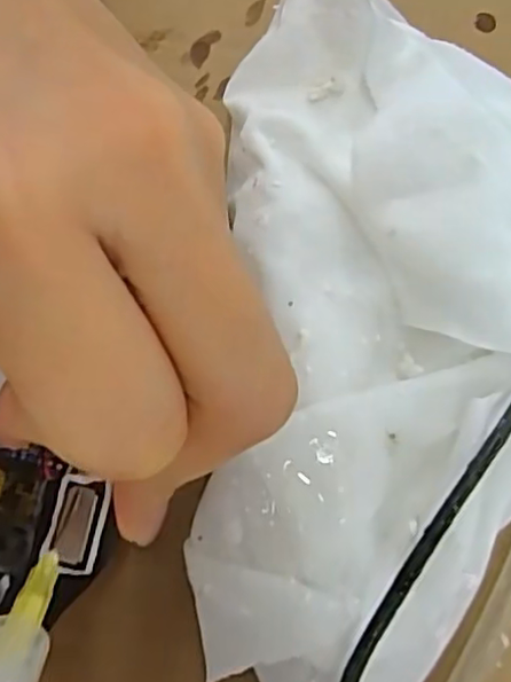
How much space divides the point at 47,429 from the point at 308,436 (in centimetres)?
5.4

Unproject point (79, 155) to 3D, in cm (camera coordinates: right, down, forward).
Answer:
(-2.4, -2.6, 8.8)

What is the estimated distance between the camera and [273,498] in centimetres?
14.1

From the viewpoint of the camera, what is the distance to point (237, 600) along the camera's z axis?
144mm

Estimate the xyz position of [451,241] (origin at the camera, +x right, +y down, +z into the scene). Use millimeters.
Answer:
(39, -20, 129)

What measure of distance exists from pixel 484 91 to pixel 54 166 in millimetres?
91

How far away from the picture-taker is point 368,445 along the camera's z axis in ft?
0.453

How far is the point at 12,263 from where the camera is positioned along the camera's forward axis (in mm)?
89

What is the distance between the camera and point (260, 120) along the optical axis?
0.449 feet

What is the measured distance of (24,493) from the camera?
14.8 cm

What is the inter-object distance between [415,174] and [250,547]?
0.259ft

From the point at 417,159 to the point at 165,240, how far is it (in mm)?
59

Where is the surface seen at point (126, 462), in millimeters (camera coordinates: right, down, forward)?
(-18, 15, 105)

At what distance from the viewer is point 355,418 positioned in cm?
13.7

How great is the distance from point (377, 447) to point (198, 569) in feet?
0.138

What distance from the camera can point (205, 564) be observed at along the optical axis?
0.481 ft

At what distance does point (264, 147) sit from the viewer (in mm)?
138

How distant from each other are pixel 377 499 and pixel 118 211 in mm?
79
